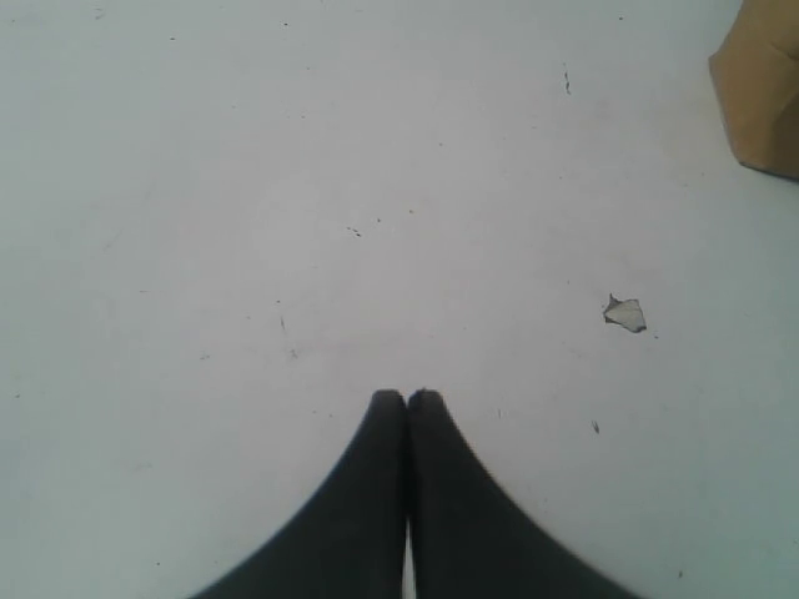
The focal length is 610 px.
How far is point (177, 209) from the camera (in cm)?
30.2
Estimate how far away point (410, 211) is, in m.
0.325
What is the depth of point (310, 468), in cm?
22.3
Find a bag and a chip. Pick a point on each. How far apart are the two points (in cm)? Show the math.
Bag: at (760, 87), depth ~ 38.1 cm
Chip: at (624, 313), depth ~ 29.8 cm
Difference in the image plane ~ 17.5 cm
Depth difference = 38.1 - 29.8 = 8.3 cm
Straight-line distance = sqrt(difference in the image plane**2 + depth difference**2) = sqrt(17.5**2 + 8.3**2) = 19.4 cm
